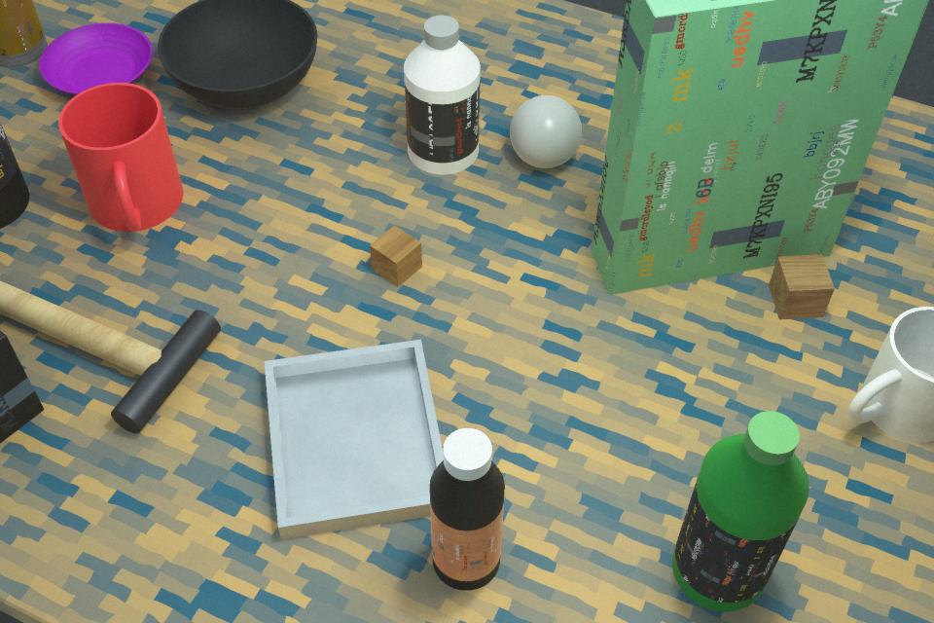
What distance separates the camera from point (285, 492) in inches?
32.73

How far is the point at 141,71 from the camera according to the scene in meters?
1.109

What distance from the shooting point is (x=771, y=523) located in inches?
26.99

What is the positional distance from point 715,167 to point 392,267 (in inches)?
10.94

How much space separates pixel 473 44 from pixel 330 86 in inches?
6.27

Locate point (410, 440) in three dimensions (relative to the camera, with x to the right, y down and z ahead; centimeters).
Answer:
(-4.4, 9.9, 86.6)

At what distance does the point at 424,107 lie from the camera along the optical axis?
99.3cm

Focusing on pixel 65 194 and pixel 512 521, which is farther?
pixel 65 194

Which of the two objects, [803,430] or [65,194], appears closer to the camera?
[803,430]

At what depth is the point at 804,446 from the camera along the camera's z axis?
34.18 inches

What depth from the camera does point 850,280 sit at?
3.194ft

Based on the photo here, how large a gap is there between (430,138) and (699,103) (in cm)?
29.1

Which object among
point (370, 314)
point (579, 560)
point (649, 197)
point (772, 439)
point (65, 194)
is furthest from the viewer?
point (65, 194)

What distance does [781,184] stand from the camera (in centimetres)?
90.0

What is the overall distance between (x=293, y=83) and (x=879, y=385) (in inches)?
23.51

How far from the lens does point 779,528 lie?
2.269ft

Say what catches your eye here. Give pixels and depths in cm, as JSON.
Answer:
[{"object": "mug", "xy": [125, 166], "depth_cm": 94.6}]

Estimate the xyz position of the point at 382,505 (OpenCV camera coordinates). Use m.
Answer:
(-0.061, 0.140, 0.813)
